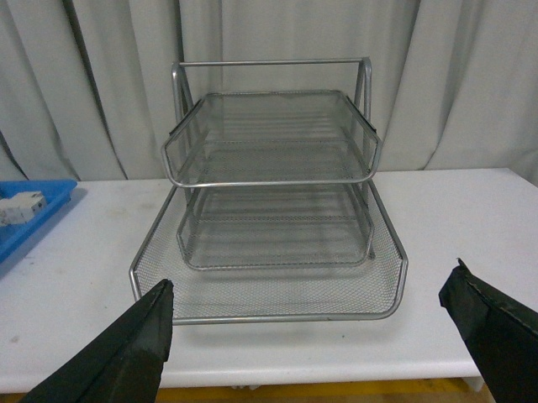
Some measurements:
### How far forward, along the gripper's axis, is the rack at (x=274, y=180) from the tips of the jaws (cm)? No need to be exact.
The rack at (x=274, y=180): 26 centimeters.

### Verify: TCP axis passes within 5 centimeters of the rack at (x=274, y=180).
no

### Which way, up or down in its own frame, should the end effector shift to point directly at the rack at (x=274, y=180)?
Go down.

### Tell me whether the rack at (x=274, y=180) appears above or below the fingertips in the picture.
In the picture, the rack at (x=274, y=180) is above the fingertips.

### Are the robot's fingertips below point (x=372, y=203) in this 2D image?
Yes.

